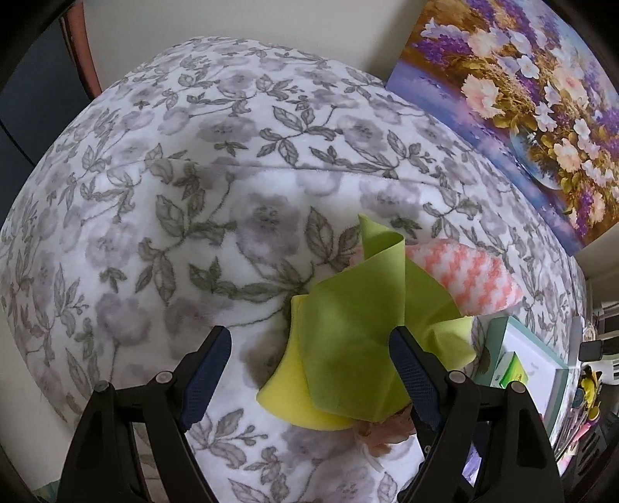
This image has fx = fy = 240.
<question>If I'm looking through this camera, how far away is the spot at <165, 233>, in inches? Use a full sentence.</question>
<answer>From the lens, the spot at <165, 233> is about 7 in away.</answer>
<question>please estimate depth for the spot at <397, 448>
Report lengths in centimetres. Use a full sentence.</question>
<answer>In camera coordinates, the spot at <397, 448> has a depth of 16 cm.</answer>
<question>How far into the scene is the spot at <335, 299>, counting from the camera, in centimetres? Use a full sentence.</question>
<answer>From the viewpoint of this photo, the spot at <335, 299> is 13 cm away.</answer>
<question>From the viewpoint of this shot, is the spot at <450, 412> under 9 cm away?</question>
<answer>yes</answer>
